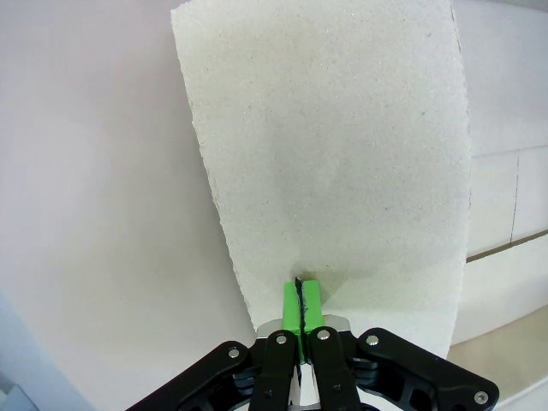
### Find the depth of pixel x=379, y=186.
About 12.6 cm

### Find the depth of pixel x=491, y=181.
About 21.6 cm

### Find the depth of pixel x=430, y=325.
About 15.1 cm

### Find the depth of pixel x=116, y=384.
About 34.0 cm

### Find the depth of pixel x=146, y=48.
About 19.0 cm

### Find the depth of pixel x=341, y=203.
About 13.2 cm

